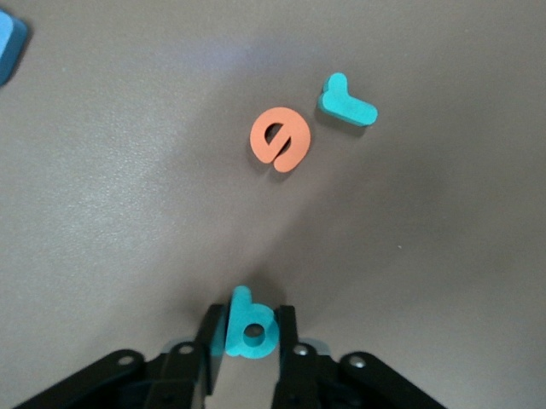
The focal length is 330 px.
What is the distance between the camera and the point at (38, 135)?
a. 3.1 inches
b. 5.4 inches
b
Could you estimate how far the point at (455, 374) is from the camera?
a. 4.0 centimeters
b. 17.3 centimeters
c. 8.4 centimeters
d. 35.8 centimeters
b
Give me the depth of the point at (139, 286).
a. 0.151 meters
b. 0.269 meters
a
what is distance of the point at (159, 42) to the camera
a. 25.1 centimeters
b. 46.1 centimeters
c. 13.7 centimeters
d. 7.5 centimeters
c
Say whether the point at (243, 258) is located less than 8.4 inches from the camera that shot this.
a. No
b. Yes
b
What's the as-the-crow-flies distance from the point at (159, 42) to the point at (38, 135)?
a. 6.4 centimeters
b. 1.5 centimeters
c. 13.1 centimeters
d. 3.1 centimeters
a
